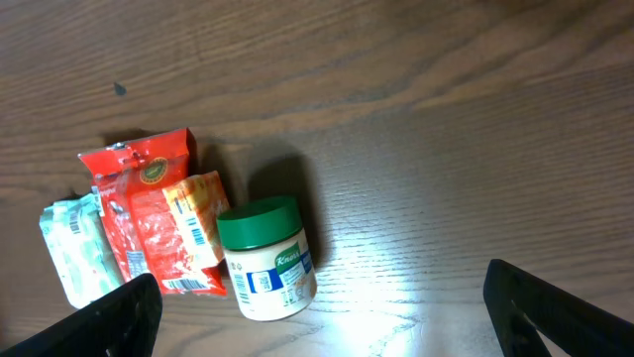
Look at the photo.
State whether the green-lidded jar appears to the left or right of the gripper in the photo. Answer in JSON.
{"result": "left"}
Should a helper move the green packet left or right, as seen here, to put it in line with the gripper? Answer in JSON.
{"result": "right"}
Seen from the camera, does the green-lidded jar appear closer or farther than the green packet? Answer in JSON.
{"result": "closer"}
